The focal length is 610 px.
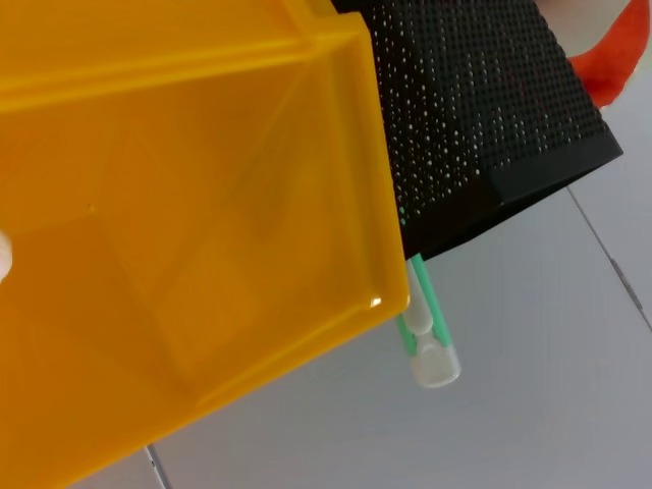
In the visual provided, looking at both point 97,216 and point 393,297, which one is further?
point 97,216

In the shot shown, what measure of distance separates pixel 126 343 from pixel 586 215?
1.329 ft

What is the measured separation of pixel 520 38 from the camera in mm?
191

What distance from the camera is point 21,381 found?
0.28 meters

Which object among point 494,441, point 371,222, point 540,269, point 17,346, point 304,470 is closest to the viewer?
point 371,222

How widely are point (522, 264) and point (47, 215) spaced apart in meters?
0.35

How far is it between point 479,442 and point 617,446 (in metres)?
0.12

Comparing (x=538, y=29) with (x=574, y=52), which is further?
(x=574, y=52)

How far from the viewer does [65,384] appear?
0.29m

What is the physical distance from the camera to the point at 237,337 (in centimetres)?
23.7

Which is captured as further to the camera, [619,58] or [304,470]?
[304,470]

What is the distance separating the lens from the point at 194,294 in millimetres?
258

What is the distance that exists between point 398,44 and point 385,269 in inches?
2.49

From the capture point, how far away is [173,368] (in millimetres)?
303

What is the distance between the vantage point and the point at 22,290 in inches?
11.46

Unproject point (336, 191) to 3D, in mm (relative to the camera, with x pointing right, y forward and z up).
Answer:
(1, 157, 14)

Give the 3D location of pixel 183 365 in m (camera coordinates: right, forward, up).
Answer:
(-0.072, 0.298, -0.057)

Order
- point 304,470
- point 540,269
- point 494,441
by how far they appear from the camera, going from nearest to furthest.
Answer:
point 304,470
point 494,441
point 540,269

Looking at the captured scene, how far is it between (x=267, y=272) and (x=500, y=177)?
8.2 cm

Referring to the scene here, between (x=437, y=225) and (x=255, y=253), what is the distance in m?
0.07

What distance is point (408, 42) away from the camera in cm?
16.9

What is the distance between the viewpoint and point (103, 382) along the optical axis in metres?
0.29

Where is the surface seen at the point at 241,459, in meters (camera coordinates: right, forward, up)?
(-0.052, 0.358, -0.124)
